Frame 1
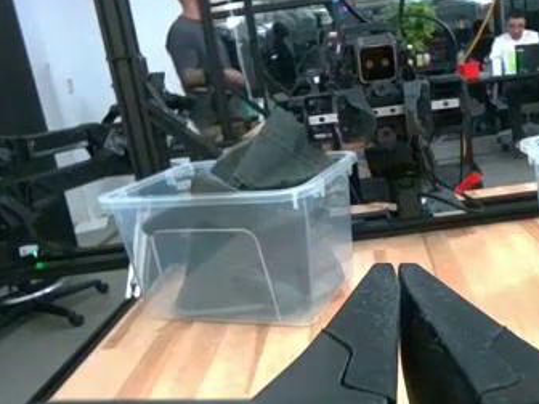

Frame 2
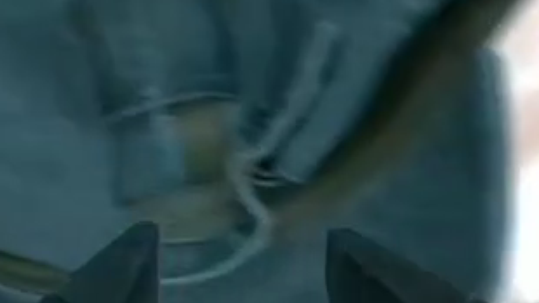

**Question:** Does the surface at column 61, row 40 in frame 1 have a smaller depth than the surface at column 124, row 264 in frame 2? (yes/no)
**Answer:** No.

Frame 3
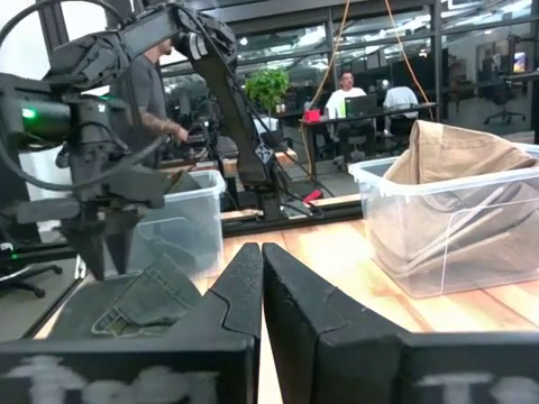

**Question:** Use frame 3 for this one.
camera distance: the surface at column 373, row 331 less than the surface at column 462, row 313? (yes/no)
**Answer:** Yes.

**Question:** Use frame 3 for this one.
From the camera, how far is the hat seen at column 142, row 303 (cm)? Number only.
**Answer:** 47

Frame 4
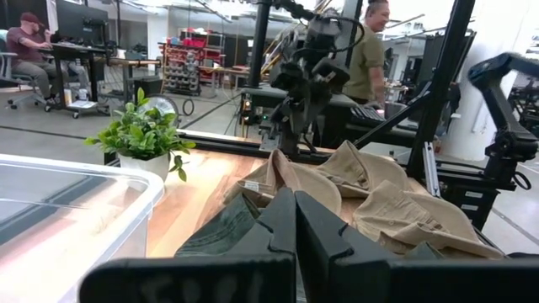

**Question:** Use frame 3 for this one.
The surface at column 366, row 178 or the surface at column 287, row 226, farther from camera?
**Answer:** surface at column 287, row 226

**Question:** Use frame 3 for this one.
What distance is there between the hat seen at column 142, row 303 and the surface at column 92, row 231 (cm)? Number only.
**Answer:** 13

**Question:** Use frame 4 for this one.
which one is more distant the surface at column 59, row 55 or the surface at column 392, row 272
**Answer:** surface at column 59, row 55

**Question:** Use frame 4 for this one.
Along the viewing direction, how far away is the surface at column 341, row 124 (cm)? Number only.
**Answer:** 106

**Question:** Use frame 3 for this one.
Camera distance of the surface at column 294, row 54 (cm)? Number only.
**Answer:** 406

